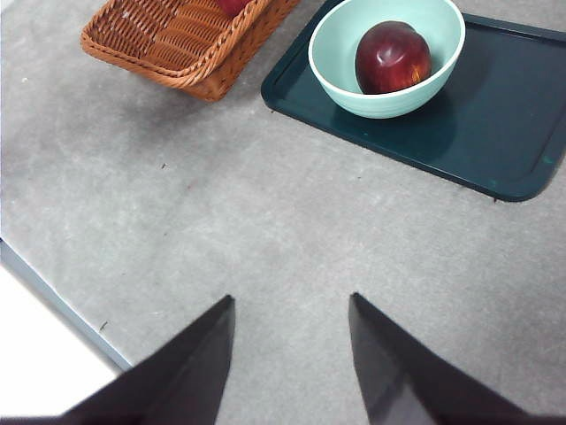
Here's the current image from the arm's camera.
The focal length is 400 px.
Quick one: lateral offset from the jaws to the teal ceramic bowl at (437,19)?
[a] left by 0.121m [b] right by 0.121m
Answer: [b]
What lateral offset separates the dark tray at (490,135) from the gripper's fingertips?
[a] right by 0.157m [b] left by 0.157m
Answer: [a]
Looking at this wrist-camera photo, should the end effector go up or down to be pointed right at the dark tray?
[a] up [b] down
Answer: [a]
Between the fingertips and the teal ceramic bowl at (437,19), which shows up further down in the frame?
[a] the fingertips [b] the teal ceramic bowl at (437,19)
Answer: [a]
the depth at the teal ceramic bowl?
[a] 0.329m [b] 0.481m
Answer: [a]
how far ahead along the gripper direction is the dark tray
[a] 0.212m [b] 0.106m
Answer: [a]
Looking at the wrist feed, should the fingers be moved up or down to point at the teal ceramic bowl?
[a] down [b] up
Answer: [b]
